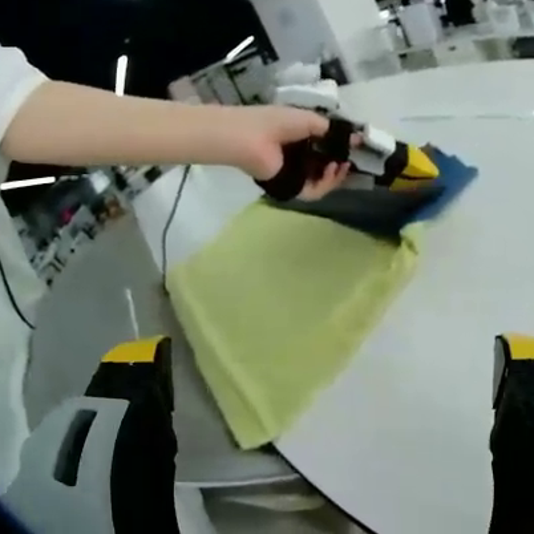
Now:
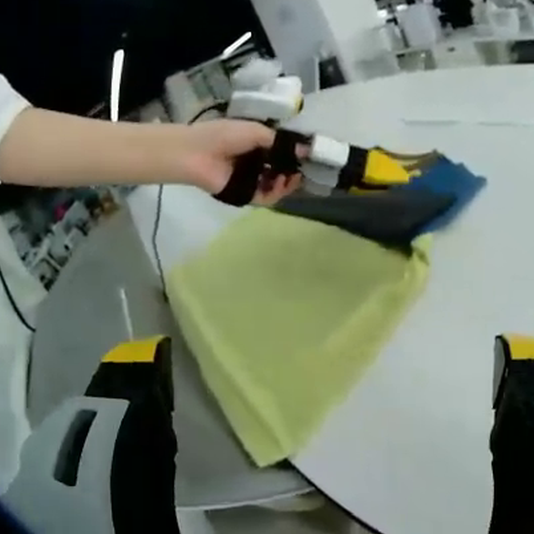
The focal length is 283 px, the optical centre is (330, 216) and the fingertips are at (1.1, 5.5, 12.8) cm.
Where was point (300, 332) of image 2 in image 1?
[291, 321]
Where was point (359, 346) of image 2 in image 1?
[346, 333]
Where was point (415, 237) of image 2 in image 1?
[404, 226]
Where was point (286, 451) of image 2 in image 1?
[270, 434]
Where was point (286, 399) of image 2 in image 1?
[274, 385]
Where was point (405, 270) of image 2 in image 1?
[393, 259]
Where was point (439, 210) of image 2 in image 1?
[427, 200]
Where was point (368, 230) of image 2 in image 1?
[360, 221]
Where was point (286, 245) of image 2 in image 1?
[282, 238]
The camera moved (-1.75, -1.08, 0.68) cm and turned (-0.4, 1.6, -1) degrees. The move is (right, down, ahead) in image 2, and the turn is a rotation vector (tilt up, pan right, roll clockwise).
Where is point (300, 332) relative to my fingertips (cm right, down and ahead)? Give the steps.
In image 1: (291, 321)
Lens distortion: small
Corrected for the turn = (291, 321) rotated by (0.4, -1.6, 1) degrees = (281, 318)
Parallax in x = 281 - 300 = -19 px
Pixels from centre = 281 - 330 = -49 px
Depth = (focal length * move right - pixels from centre * move ahead) / parallax = (283 * (-1.75) - (-49) * 0.68) / (-19) = (-495.25 - (-33.32)) / (-19) = -461.93 / (-19) = 24.3 cm
Right of the camera: about -2.7 cm
Down from the camera: about 10.6 cm
From the fingertips = (right, down, depth) - fingertips = (-2.7, 10.6, 24.3) - (1.1, 5.5, 12.8) = (-3.8, 5.1, 11.5) cm
Between the fingers? no
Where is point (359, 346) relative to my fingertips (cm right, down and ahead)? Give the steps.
In image 1: (346, 333)
Lens distortion: significant, but it mostly cancels in the depth
Corrected for the turn = (346, 333) rotated by (0.4, -1.6, 1) degrees = (336, 331)
Parallax in x = 336 - 359 = -23 px
Pixels from centre = 336 - 330 = 6 px
Depth = (focal length * move right - pixels from centre * move ahead) / parallax = (283 * (-1.75) - 6 * 0.68) / (-23) = (-495.25 - 4.08) / (-23) = -499.33 / (-23) = 21.7 cm
Right of the camera: about 2.4 cm
Down from the camera: about 10.7 cm
From the fingertips = (right, down, depth) - fingertips = (2.4, 10.7, 21.7) - (1.1, 5.5, 12.8) = (1.3, 5.2, 8.9) cm
Between the fingers? no
